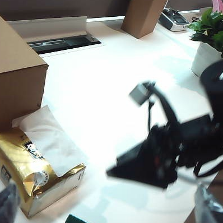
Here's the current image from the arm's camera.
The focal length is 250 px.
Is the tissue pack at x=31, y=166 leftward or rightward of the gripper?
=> Left
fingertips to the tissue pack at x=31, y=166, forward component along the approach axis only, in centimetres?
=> Approx. 21.9cm
